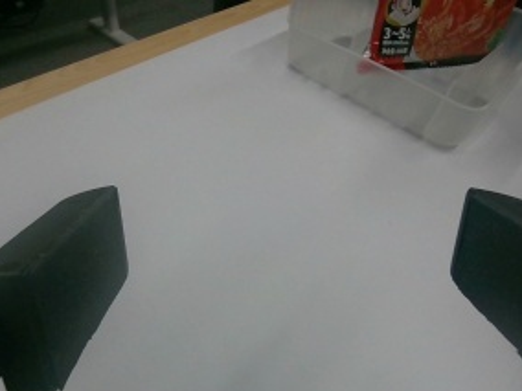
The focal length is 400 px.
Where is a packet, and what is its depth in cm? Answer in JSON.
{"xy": [431, 32], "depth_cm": 39.2}
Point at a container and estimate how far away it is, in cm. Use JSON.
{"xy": [438, 101], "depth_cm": 35.7}
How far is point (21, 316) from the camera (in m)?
0.063
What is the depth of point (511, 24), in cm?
40.4
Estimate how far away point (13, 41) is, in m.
1.660
